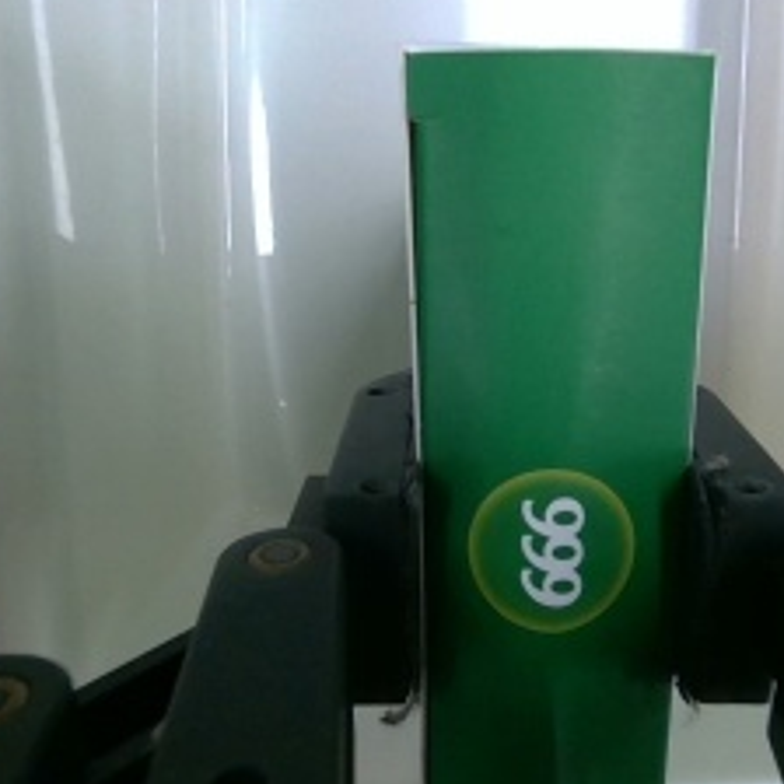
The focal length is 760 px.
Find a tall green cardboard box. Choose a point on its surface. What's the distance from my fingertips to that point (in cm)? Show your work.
Where the fingertips would meet: pixel (527, 439), depth ≈ 11.2 cm
Tall green cardboard box: pixel (558, 134), depth ≈ 7.3 cm
Ahead = object depth − fingertip depth = 7.3 − 11.2 = -3.9 cm
Right of the fingertips ≈ 0.0 cm
Down from the fingertips ≈ -3.1 cm
Straight-line distance = √(ahead² + right² + down²) = √((-3.9)² + 0.0² + (-3.1)²) = 5.0 cm
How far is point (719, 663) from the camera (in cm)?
8.1
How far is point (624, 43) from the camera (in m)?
0.22
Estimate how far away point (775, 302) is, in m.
0.23
